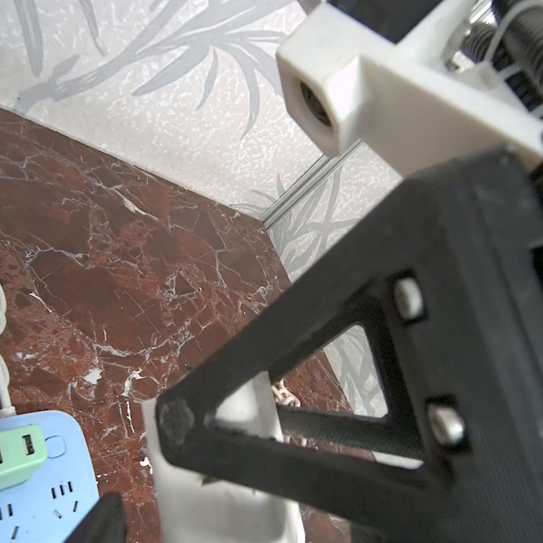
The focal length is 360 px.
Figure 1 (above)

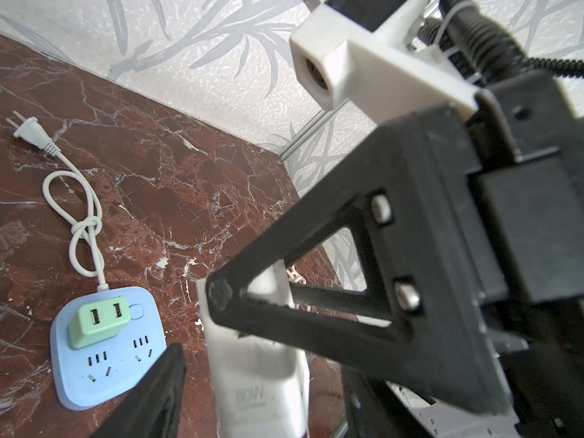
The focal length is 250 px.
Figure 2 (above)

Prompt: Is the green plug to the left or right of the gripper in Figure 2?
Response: left

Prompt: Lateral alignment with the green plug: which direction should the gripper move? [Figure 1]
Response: left

